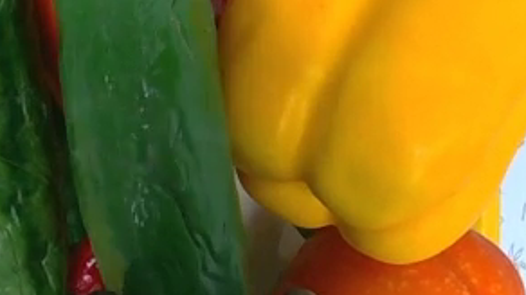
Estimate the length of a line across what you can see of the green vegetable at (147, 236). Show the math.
Real span ≈ 2.7 cm
Edge pixels: (96, 245), (240, 220)
Span in the image = √((240 - 96)² + (245 - 220)²) = 146 px
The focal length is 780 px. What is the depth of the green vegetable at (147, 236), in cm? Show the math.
Depth = focal length · real span / span in the image = 780 · 2.7 / 146 = 14.4 cm
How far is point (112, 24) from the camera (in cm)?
12.9
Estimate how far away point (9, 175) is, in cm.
15.8
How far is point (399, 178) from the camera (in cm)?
14.9
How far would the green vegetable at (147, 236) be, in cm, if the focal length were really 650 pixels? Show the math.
Depth = focal length · real span / span in the image = 650 · 2.7 / 146 = 12.0 cm
